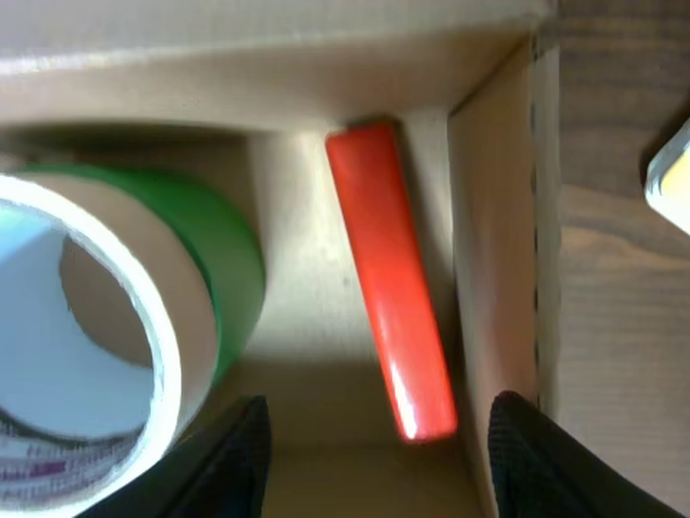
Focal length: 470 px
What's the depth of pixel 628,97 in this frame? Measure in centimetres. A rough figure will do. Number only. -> 16
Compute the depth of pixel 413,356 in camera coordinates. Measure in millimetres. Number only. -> 156
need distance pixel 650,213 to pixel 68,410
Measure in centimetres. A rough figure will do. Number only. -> 22
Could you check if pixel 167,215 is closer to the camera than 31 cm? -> yes
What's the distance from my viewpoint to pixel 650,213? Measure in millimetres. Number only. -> 171
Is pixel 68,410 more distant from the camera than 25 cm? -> no
